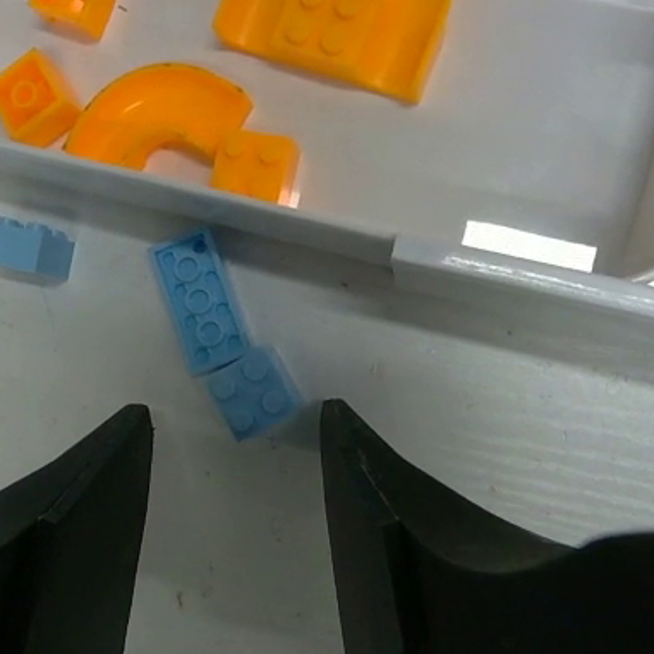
Can you tell me whether the light blue brick at (x=253, y=392) or the tiny light blue plastic lego at (x=196, y=289) is farther from the gripper's fingertips?
tiny light blue plastic lego
in this photo, which way does the light blue brick at (x=253, y=392) have to slide to end up at the shallow white plastic tray at (x=555, y=127): right or left?
right
In this photo, which way must the shallow white plastic tray at (x=555, y=127) travel vertically to reach the light blue brick at (x=253, y=392): up or down?
down
Say the robot moves its gripper 0.1 m forward in the direction it's pointing. Would the fingertips end up past where they'd be level with the shallow white plastic tray at (x=555, y=127)?
yep
